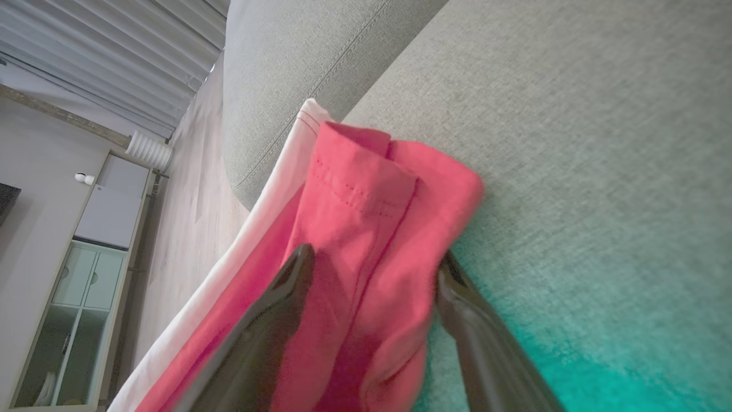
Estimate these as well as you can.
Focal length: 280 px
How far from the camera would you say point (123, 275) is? 6.1 feet.
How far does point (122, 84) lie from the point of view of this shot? 9.3 feet.
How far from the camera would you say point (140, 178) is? 7.8 feet.
